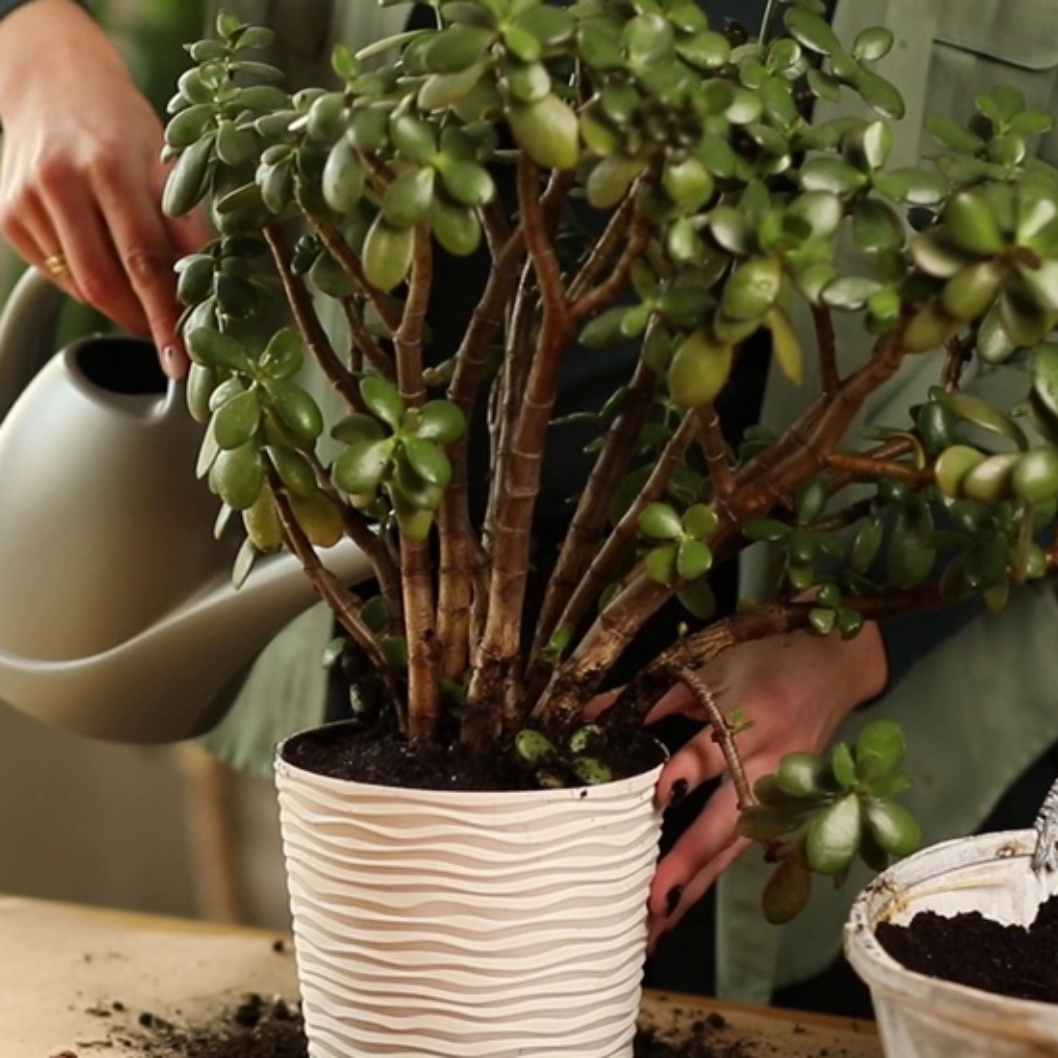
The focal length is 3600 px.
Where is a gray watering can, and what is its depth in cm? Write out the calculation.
Position in the image: (100, 541)
Edge pixels: (12, 295), (179, 737)
Span in pixels = √((179 - 12)² + (737 - 295)²) = 472 px
Actual span ≈ 19.8 cm
Distance from the camera = focal length · actual span / span in pixels = 3600 · 19.8 / 472 = 151.0 cm
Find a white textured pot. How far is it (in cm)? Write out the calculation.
Position in the image: (468, 949)
Edge pixels: (285, 866), (635, 1024)
Span in pixels = √((635 - 285)² + (1024 - 866)²) = 384 px
Actual span ≈ 14.2 cm
Distance from the camera = focal length · actual span / span in pixels = 3600 · 14.2 / 384 = 133.1 cm
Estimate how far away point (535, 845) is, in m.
1.310
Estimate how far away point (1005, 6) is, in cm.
161.2
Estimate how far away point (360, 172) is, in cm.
121.1
